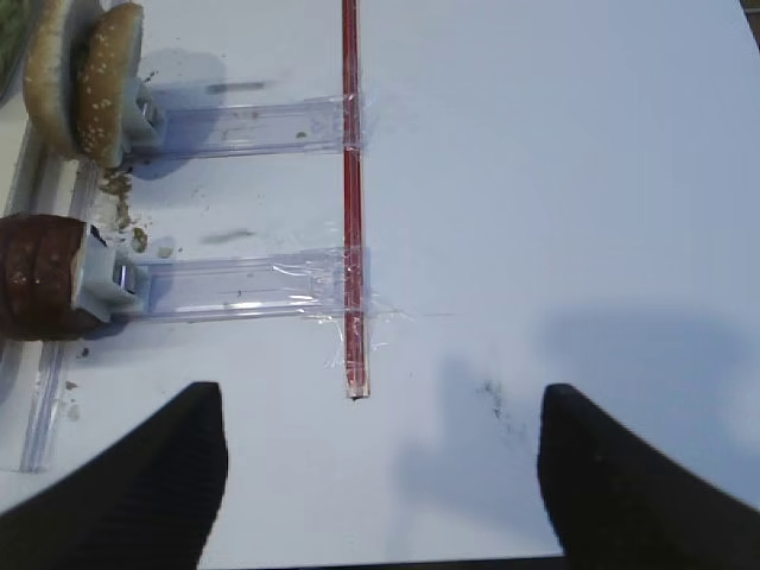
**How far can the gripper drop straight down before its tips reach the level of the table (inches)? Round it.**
7

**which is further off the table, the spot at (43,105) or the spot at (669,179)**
spot at (43,105)

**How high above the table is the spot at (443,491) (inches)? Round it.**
0

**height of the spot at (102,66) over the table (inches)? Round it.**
3

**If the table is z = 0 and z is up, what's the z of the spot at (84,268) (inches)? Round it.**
2

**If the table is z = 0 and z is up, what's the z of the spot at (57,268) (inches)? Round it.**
2

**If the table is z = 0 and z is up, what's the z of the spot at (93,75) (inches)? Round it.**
3

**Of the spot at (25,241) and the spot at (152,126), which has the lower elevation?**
spot at (152,126)

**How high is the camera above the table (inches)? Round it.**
12

